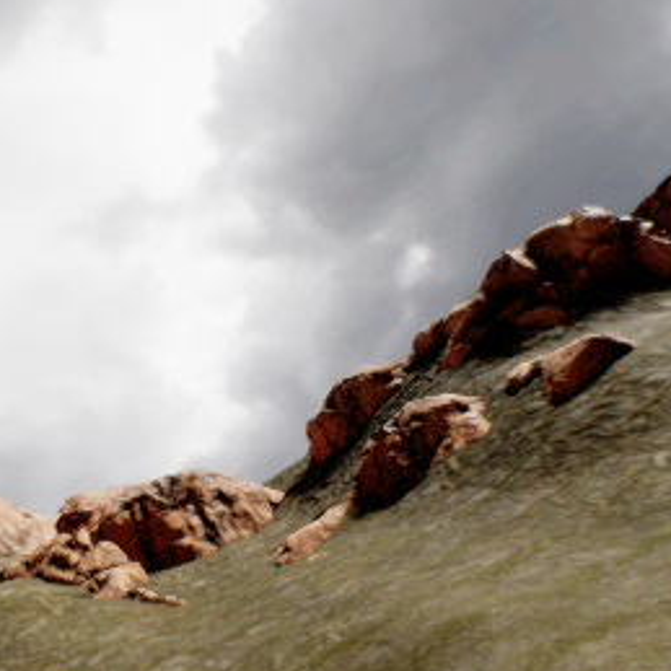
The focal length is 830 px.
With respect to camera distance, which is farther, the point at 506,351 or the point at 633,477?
the point at 506,351

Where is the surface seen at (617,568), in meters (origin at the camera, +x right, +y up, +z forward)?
(4.92, -4.34, 15.99)

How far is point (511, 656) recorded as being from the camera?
513 inches

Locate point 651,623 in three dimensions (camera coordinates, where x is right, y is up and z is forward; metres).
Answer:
(4.33, -4.17, 12.56)

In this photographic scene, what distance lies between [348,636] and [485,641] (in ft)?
16.6

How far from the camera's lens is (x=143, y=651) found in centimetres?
2378

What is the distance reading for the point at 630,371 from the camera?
1071 inches

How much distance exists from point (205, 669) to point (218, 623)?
15.4 ft

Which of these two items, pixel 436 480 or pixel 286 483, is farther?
pixel 286 483

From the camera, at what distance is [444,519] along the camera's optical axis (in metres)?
26.3

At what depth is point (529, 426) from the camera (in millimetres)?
28730

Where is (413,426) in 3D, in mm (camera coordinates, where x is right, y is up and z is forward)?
(2759, -3807, 33901)

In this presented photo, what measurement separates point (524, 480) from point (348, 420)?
2187cm

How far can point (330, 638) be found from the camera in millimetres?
18892

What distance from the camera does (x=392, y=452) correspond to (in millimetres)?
33603

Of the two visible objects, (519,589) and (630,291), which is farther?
(630,291)

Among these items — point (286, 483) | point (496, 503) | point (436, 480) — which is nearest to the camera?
point (496, 503)

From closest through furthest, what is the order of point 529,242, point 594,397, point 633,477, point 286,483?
point 633,477
point 594,397
point 529,242
point 286,483

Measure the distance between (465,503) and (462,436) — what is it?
5312 millimetres

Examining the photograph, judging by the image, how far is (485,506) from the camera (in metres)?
25.4

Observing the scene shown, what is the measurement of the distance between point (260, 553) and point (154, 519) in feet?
27.6

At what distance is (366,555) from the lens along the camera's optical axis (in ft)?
87.3

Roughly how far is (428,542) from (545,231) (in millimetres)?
21283
